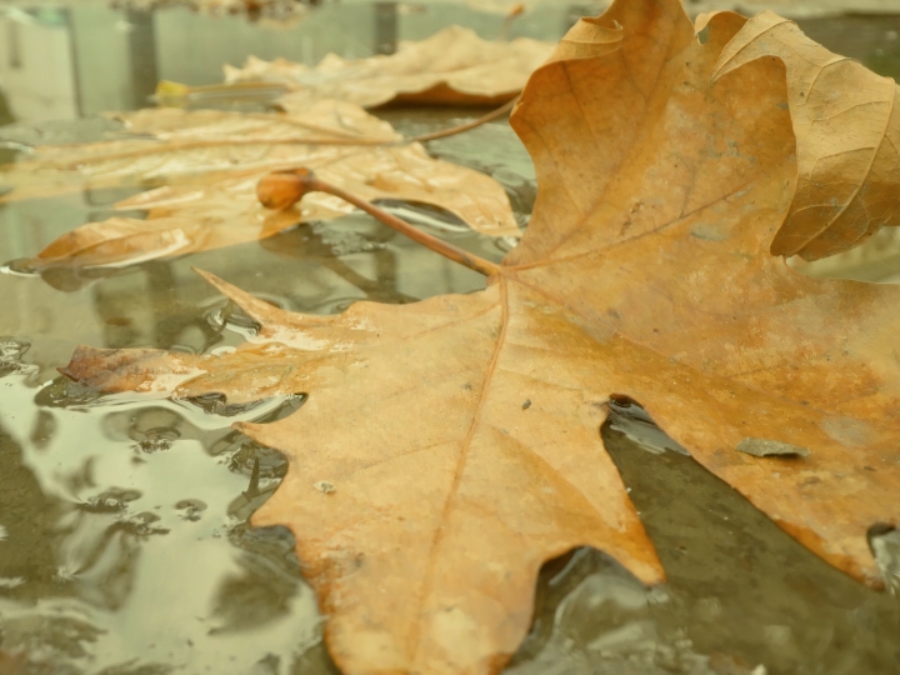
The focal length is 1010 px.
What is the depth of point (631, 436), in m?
0.154
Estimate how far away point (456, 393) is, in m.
0.152
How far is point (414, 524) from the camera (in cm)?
13.2
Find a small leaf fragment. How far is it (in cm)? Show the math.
Position in the image: (770, 448)
Edges: (736, 445), (809, 453)
Size in the image = sqrt((809 - 736)**2 + (453 - 445)**2) = 73 px
Actual size ~ 1.0 cm
Depth = focal length * actual size / size in the image = 1010 * 1.0 / 73 = 13.8 cm
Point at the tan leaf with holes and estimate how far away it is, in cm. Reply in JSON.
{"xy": [228, 181], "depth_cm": 25.1}
